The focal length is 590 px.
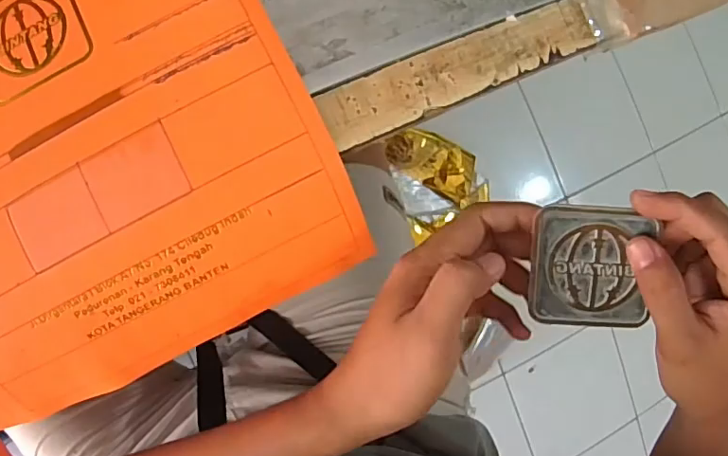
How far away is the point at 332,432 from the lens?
29.0cm

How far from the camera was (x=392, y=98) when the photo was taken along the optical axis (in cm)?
31.5

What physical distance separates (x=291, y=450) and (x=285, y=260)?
0.347 feet

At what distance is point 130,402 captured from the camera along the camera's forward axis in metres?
0.490

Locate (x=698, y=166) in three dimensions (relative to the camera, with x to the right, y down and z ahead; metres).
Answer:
(0.891, -0.153, 1.359)

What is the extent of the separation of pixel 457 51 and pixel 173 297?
213 millimetres

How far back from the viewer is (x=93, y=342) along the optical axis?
0.300 meters

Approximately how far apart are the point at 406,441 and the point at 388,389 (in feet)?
0.640

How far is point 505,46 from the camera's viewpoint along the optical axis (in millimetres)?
329

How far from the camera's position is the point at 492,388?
1248 millimetres

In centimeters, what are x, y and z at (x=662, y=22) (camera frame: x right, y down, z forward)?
(20.8, -13.8, 34.5)

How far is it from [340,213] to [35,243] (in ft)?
0.552

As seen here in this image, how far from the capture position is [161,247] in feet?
0.959

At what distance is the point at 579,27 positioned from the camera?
0.337m

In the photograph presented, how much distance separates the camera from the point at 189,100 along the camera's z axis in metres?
0.289

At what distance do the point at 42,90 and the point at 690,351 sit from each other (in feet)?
1.205

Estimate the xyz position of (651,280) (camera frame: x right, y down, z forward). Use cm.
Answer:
(14.2, 2.7, 26.3)
